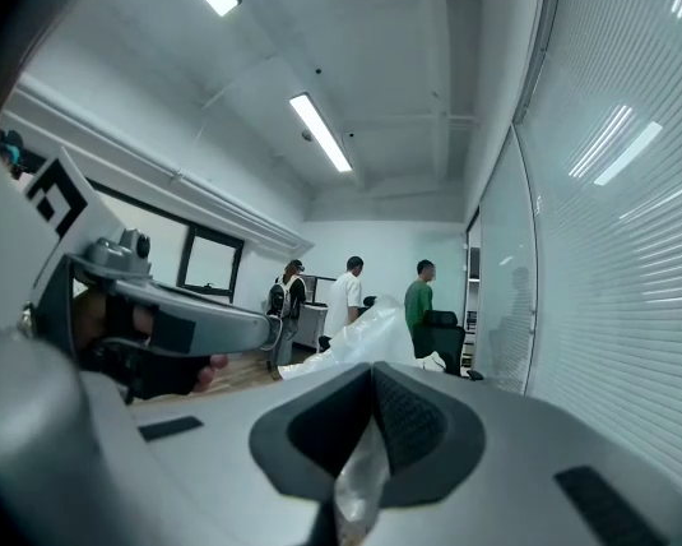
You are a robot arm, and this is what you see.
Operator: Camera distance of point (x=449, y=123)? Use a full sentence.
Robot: Measured from the camera, point (x=449, y=123) is 178 cm away.
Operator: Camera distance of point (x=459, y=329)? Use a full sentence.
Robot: Measured from the camera, point (x=459, y=329) is 163 cm away.
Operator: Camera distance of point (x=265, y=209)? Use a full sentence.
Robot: Measured from the camera, point (x=265, y=209) is 322 cm away.
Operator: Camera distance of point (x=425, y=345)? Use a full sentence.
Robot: Measured from the camera, point (x=425, y=345) is 168 cm away.
